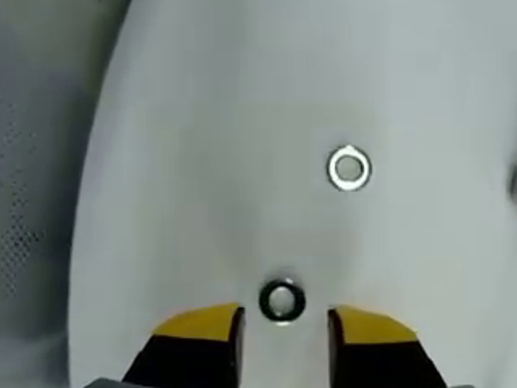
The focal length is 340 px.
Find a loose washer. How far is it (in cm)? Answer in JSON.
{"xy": [281, 301], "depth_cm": 13.3}
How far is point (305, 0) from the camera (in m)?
0.16
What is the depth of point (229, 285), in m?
0.14
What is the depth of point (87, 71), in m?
0.16
